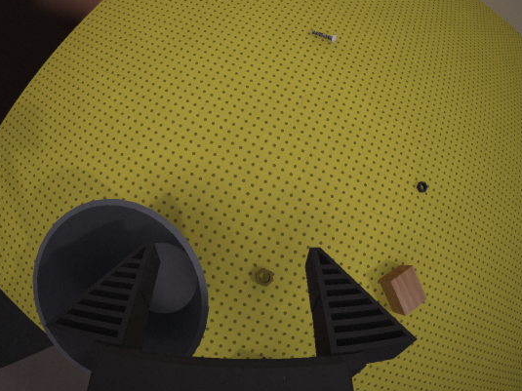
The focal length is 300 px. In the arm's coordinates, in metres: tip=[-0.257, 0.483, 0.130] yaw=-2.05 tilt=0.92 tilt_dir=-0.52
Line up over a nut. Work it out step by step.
Nut: pixel (263, 283)
Where the gripper would land, going straight down: (231, 254)
Gap right in the image ≈ 0.025 m
Gap up in the image ≈ -0.023 m
Image right, in the arm's axes = (cos(yaw), sin(yaw)) = (cos(-2.05), sin(-2.05)) = (-0.461, -0.887)
Image up, in the arm's axes = (-sin(yaw), cos(yaw)) = (0.887, -0.461)
Move = gap right * image right + gap up * image up = 0.025 * (-0.461, -0.887) + (-0.023) * (0.887, -0.461) = (-0.032, -0.012) m
New position = tip + move = (-0.257, 0.483) + (-0.032, -0.012) = (-0.289, 0.471) m
Length of the move = sqrt((-0.032)^2 + (-0.012)^2) = 0.034 m
Lined up before the move (within 0.02 m)? 0.034 >= 0.02, so no
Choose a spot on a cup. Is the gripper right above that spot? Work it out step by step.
Cup: pixel (103, 247)
Where the gripper would land, going straight down: (231, 254)
Gap right in the image ≈ -0.083 m
Gap up in the image ≈ 0.000 m
Image right, in the arm's axes = (cos(yaw), sin(yaw)) = (cos(-2.05), sin(-2.05)) = (-0.461, -0.887)
Image up, in the arm's axes = (-sin(yaw), cos(yaw)) = (0.887, -0.461)
Move = gap right * image right + gap up * image up = -0.083 * (-0.461, -0.887) + 0.000 * (0.887, -0.461) = (0.038, 0.074) m
New position = tip + move = (-0.257, 0.483) + (0.038, 0.074) = (-0.219, 0.557) m
Length of the move = sqrt(0.038^2 + 0.074^2) = 0.083 m
Lined up (within 0.02 m)? 0.083 >= 0.02, so no
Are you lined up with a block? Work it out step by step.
Block: pixel (403, 290)
Where the gripper would land, going straight down: (231, 254)
Gap right in the image ≈ 0.140 m
Gap up in the image ≈ -0.035 m
Image right, in the arm's axes = (cos(yaw), sin(yaw)) = (cos(-2.05), sin(-2.05)) = (-0.461, -0.887)
Image up, in the arm's axes = (-sin(yaw), cos(yaw)) = (0.887, -0.461)
Move = gap right * image right + gap up * image up = 0.140 * (-0.461, -0.887) + (-0.035) * (0.887, -0.461) = (-0.096, -0.108) m
New position = tip + move = (-0.257, 0.483) + (-0.096, -0.108) = (-0.353, 0.375) m
Length of the move = sqrt((-0.096)^2 + (-0.108)^2) = 0.144 m
Lined up (within 0.02 m)? 0.144 >= 0.02, so no
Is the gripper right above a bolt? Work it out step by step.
Bolt: pixel (320, 34)
Where the gripper would land, going straight down: (231, 254)
Gap right in the image ≈ 0.088 m
Gap up in the image ≈ 0.221 m
Image right, in the arm's axes = (cos(yaw), sin(yaw)) = (cos(-2.05), sin(-2.05)) = (-0.461, -0.887)
Image up, in the arm's axes = (-sin(yaw), cos(yaw)) = (0.887, -0.461)
Move = gap right * image right + gap up * image up = 0.088 * (-0.461, -0.887) + 0.221 * (0.887, -0.461) = (0.155, -0.180) m
New position = tip + move = (-0.257, 0.483) + (0.155, -0.180) = (-0.102, 0.303) m
Length of the move = sqrt(0.155^2 + (-0.180)^2) = 0.238 m
Lined up (within 0.02 m)? 0.238 >= 0.02, so no
